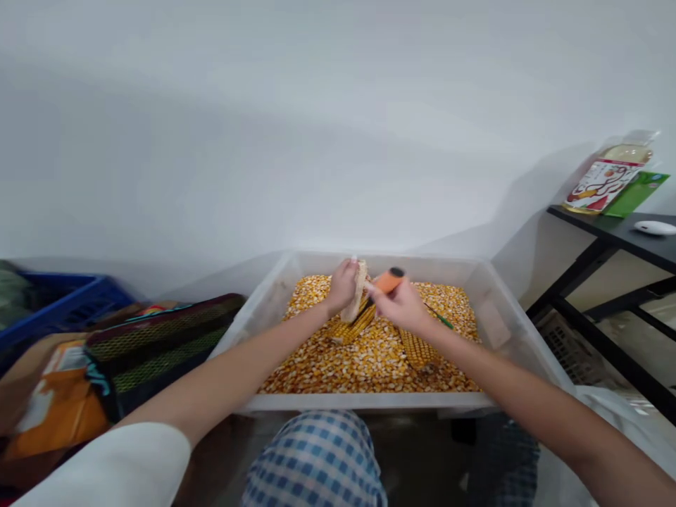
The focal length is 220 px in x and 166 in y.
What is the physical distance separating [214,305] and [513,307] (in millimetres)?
720

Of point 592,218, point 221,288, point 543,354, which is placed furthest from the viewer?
point 221,288

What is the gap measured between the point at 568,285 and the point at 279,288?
0.642 m

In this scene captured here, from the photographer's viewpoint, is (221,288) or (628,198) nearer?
(628,198)

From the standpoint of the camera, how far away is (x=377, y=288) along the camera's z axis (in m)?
0.317

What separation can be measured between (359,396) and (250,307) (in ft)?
0.816

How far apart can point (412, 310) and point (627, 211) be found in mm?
508

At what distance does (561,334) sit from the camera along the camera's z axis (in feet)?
2.119

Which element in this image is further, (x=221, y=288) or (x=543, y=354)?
(x=221, y=288)

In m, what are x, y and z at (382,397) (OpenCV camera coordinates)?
(0.058, 0.239, 0.274)

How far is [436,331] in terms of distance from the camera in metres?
0.273

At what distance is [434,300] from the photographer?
53.6cm

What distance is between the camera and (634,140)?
0.830 ft

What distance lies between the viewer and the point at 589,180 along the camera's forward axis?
0.310 metres

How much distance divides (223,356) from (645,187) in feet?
2.422

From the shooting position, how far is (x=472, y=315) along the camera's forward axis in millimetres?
501

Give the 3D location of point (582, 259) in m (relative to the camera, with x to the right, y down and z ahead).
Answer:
(0.483, 0.016, 0.337)

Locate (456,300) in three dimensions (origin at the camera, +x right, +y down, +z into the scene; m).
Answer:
(0.318, 0.167, 0.540)

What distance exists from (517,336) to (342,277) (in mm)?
350

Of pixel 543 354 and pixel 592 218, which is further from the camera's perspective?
pixel 592 218

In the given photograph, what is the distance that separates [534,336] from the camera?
0.304 metres

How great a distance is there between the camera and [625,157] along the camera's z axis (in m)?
0.267

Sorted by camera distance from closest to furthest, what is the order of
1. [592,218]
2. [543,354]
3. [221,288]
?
1. [543,354]
2. [592,218]
3. [221,288]
